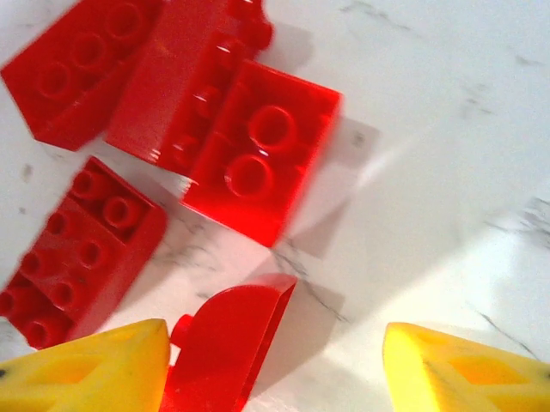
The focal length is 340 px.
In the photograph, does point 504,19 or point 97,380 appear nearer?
point 97,380

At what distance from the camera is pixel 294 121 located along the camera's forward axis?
98 millimetres

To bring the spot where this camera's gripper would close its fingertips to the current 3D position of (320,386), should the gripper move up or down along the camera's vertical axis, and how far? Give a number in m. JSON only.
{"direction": "down", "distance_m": 0.023}

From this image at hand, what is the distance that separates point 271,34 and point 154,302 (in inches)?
4.17

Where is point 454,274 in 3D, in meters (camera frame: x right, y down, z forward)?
(0.056, 0.021, 0.105)

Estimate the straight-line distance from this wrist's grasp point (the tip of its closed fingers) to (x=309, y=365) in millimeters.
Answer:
27

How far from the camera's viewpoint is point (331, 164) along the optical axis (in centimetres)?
11.6

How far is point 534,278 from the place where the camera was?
3.97 inches

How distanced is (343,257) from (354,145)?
0.124 feet

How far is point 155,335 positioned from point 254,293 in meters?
0.026

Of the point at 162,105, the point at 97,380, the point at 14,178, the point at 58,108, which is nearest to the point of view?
the point at 97,380

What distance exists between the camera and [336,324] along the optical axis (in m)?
0.111

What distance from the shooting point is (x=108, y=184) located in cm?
11.2

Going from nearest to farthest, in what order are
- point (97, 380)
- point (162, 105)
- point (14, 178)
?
point (97, 380) < point (162, 105) < point (14, 178)

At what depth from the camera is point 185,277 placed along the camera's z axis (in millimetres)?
123

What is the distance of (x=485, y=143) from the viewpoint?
106 mm

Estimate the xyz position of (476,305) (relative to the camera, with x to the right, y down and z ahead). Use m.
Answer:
(0.062, 0.030, 0.103)

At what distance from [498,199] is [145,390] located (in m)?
0.113

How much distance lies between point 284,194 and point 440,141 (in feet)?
0.182

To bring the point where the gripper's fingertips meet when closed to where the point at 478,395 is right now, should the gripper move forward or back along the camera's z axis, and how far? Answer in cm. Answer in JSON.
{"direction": "back", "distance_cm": 3.6}

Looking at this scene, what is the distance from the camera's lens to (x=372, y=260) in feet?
0.363

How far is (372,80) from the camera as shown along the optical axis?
11.5 centimetres

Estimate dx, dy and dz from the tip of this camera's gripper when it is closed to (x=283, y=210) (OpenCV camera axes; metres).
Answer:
(0.002, -0.035, 0.003)

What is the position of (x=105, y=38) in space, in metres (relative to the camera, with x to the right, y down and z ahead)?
(-0.058, -0.059, 0.115)

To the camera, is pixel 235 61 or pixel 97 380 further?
pixel 235 61

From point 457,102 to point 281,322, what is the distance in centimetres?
9.3
